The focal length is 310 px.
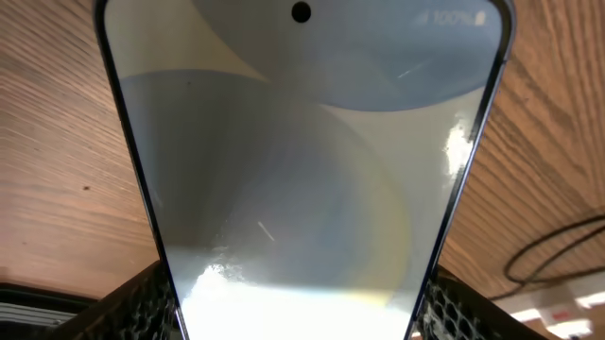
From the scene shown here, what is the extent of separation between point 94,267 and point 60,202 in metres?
0.117

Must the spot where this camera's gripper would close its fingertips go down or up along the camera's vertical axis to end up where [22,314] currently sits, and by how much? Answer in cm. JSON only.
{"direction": "down", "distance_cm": 13.7}

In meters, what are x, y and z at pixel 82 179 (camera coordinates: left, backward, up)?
(0.151, -0.208, -0.006)

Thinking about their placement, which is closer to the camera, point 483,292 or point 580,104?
point 580,104

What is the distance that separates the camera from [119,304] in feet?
0.215

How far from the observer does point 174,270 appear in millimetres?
84

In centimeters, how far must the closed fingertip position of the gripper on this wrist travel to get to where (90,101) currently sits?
14.9

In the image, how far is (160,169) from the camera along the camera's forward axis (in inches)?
2.75

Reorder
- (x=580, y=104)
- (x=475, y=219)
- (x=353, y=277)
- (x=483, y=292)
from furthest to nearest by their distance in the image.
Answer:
(x=483, y=292), (x=475, y=219), (x=580, y=104), (x=353, y=277)

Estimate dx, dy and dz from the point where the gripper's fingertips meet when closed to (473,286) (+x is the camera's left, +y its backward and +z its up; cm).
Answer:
(-23.6, -32.6, -12.7)

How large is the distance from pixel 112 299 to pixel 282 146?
5.1 cm

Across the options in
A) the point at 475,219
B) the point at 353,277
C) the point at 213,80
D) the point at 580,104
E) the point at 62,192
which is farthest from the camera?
the point at 475,219

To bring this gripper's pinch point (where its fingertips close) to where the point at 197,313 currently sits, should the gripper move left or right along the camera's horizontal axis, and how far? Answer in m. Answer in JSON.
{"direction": "left", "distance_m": 0.031}

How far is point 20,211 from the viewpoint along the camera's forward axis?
0.758ft

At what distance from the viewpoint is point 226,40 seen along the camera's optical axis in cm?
5.6

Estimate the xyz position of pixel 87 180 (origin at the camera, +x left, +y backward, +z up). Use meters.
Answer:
(0.149, -0.210, -0.007)

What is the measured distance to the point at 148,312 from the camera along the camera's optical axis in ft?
0.246

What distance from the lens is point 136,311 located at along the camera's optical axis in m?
0.070

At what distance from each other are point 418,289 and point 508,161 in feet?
0.605

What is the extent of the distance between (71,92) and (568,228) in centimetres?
42.9

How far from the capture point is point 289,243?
7.9 centimetres

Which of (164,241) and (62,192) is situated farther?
(62,192)

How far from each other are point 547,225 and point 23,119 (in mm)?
426

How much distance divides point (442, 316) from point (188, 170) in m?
0.074

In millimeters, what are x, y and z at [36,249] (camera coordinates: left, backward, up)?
(243, -276, -72)

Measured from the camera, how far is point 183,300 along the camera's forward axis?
0.090 m
